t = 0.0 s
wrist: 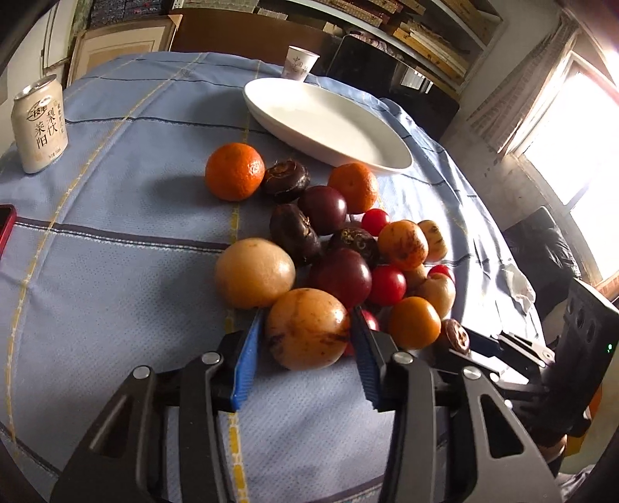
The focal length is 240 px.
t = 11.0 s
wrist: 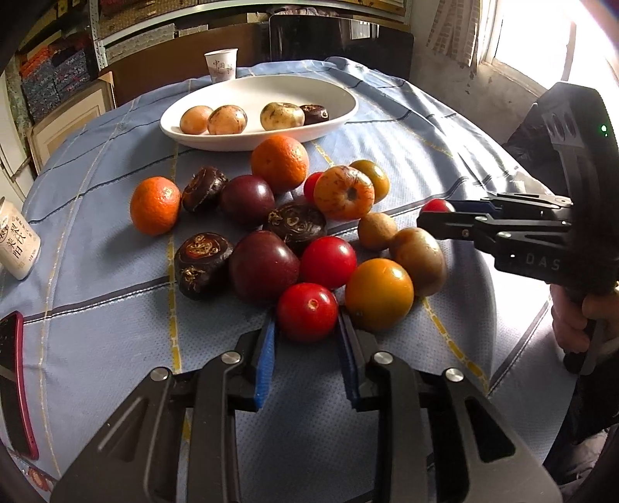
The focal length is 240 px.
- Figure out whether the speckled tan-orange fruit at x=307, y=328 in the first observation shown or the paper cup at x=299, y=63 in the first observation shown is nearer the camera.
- the speckled tan-orange fruit
